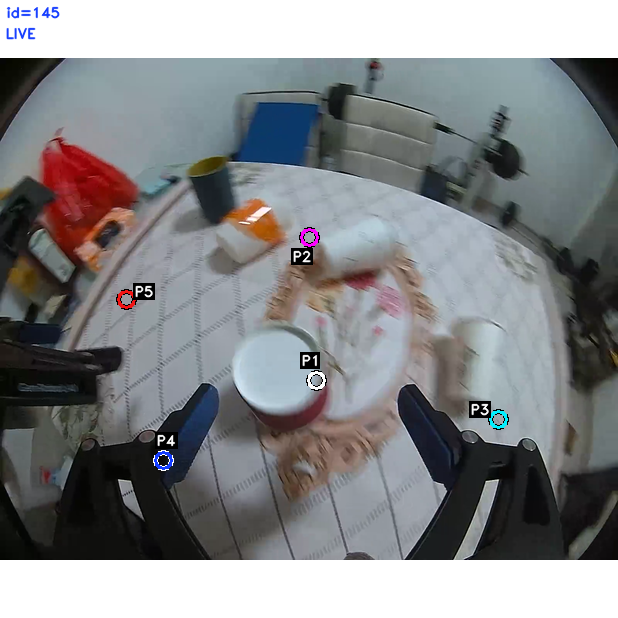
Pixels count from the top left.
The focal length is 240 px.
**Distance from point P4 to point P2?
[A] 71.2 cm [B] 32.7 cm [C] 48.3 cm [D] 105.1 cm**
[B] 32.7 cm

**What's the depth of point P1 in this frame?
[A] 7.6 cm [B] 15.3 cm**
[B] 15.3 cm

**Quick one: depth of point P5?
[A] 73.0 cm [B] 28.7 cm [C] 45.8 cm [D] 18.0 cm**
[B] 28.7 cm

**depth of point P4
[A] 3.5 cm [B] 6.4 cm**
[B] 6.4 cm

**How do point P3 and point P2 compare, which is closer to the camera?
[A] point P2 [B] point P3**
[B] point P3

